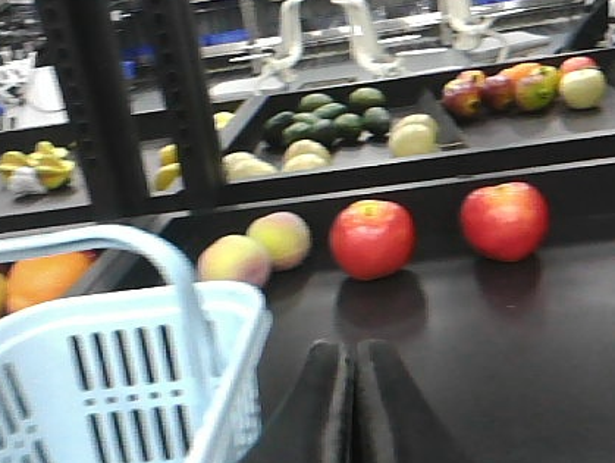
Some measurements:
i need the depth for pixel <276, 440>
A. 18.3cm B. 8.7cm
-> B
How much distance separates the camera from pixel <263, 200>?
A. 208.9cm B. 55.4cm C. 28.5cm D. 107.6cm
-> D
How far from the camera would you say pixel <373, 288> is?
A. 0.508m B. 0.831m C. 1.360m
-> B
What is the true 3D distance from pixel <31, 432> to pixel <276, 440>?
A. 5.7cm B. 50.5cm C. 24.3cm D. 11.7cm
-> B
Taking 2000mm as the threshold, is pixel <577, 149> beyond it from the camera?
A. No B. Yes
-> A
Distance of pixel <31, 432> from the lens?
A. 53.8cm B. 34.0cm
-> A
